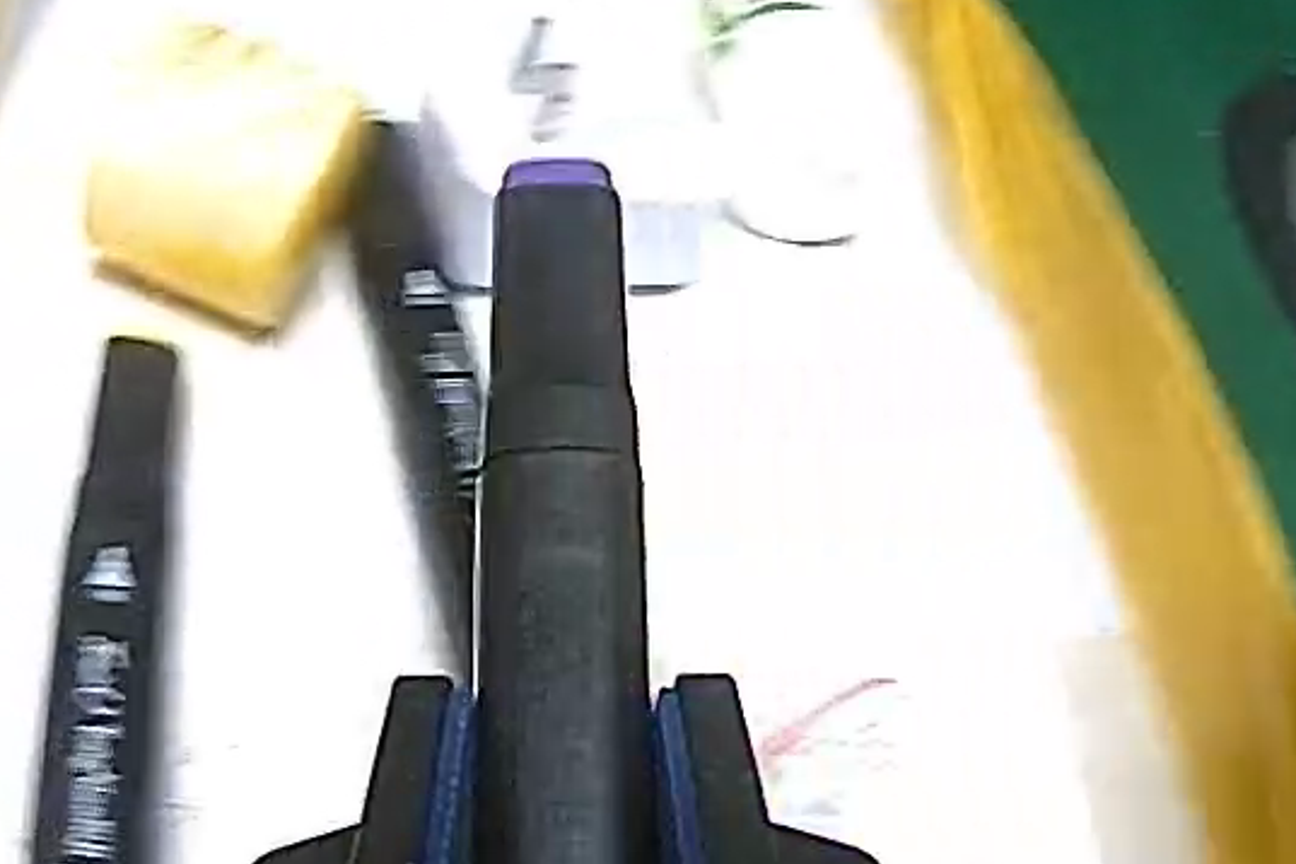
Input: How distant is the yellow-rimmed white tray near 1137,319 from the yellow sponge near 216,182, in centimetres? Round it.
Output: 14 cm
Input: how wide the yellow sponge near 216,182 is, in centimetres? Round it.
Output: 4 cm
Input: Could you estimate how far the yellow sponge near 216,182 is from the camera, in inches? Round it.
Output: 8 in
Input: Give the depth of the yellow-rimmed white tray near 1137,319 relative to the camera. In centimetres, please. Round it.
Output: 21 cm
